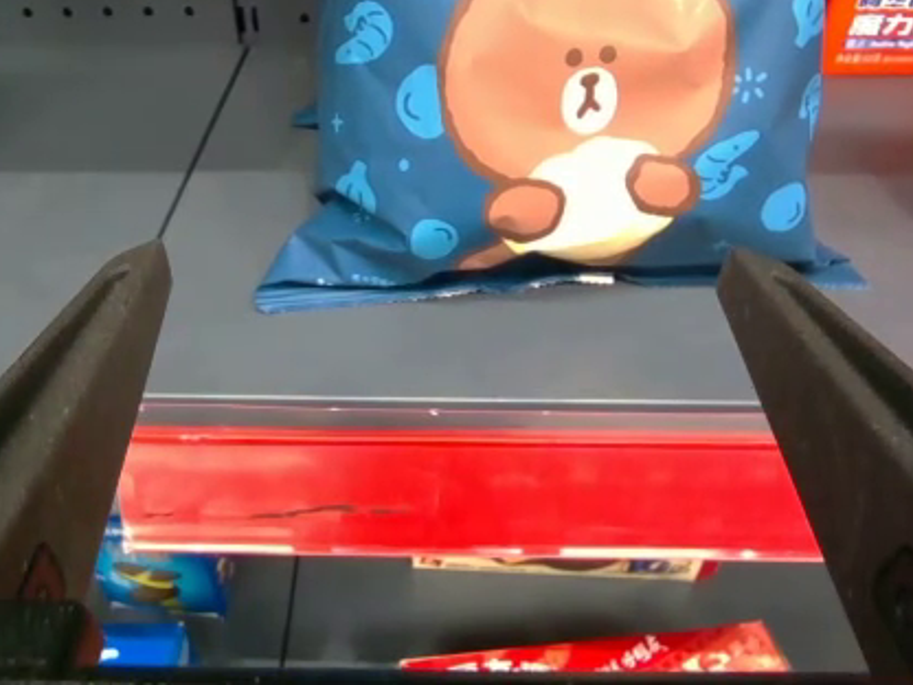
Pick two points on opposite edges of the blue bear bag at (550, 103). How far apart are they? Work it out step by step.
Physical size ≈ 16.0 cm
Edges: (319, 103), (819, 103)
Size in the image = 819 − 319 = 500 px
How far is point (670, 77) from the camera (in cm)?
20.9
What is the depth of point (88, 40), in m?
0.458
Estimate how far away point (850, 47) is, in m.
0.389
